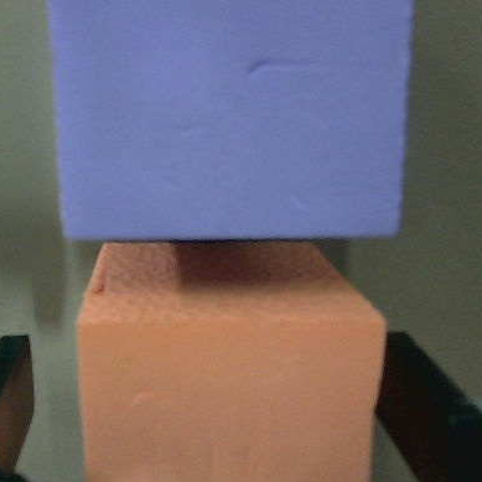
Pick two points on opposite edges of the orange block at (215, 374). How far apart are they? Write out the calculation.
Real span ≈ 5.7 cm
Opposite edges: (79, 374), (381, 374)
Span in the image = 381 − 79 = 302 px
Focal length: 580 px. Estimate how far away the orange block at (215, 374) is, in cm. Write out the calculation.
Distance from the camera = focal length × real span ÷ span in the image = 580 × 5.7 ÷ 302 = 10.9 cm
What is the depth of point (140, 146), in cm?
10.4
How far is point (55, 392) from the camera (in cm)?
17.8
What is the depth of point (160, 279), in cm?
12.9
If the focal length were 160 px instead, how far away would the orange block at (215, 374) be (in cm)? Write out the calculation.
Distance from the camera = focal length × real span ÷ span in the image = 160 × 5.7 ÷ 302 = 3.0 cm
